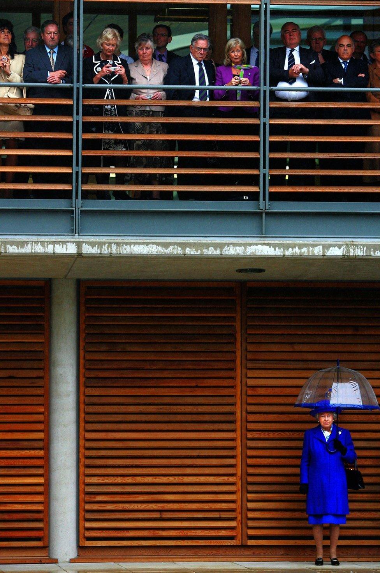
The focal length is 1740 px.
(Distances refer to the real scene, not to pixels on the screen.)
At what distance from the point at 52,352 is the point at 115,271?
1.40 metres

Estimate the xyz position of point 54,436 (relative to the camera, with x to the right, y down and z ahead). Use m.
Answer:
(-1.55, 1.72, 19.91)

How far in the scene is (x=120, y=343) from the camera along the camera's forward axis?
20516 mm

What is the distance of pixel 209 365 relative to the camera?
2066 centimetres

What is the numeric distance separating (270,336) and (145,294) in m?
1.58

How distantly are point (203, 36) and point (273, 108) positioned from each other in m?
1.08

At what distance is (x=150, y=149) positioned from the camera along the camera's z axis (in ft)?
60.4

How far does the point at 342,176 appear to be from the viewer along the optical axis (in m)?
19.2

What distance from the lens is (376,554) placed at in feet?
66.8

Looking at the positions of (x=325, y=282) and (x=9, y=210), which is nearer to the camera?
(x=9, y=210)

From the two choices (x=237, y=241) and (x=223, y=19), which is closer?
(x=237, y=241)

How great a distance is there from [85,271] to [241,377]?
8.18 ft

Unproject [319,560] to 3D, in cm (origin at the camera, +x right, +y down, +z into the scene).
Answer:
(142, 301, 1917)

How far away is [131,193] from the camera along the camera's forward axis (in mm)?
19094

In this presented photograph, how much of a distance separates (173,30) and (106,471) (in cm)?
591

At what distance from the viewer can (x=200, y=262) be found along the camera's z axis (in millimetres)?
18203

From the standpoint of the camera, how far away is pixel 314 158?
18437 millimetres

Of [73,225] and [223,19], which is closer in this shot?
[73,225]

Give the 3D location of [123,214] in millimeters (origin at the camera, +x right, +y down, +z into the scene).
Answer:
(-666, -725, 17484)

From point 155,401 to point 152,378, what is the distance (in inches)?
11.0

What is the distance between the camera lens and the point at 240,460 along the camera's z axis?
803 inches
